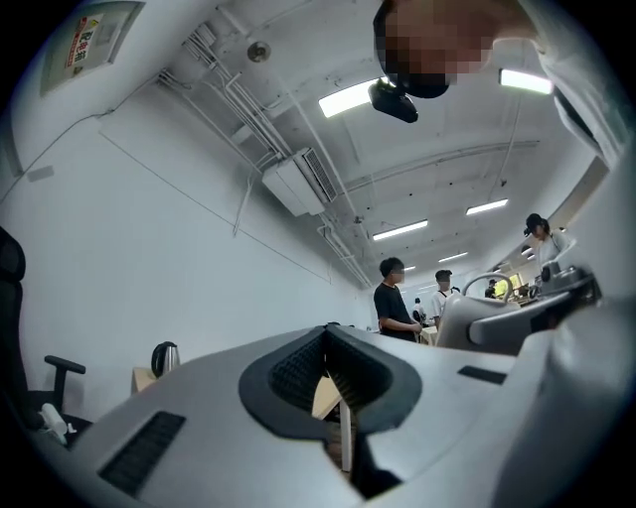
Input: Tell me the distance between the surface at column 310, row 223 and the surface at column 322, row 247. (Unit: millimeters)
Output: approx. 702 mm
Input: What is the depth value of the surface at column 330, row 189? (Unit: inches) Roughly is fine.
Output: approx. 86 in
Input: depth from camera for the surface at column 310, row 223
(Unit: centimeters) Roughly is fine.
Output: approx. 352 cm
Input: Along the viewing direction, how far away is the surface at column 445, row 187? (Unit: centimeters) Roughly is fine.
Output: approx. 285 cm
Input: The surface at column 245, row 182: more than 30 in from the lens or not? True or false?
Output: true
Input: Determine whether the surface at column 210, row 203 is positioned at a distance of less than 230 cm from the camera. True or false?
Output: true
